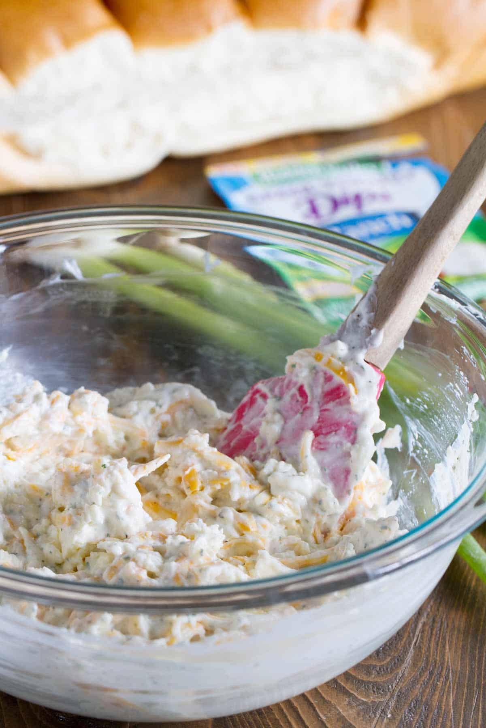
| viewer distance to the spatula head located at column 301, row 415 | 55.4 centimetres. |
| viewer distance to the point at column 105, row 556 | 49.0 centimetres. |
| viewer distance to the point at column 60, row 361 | 62.0 centimetres. |
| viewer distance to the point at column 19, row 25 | 77.7 centimetres. |
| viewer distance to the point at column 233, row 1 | 82.0 centimetres. |
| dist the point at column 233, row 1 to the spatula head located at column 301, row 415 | 37.3 centimetres. |
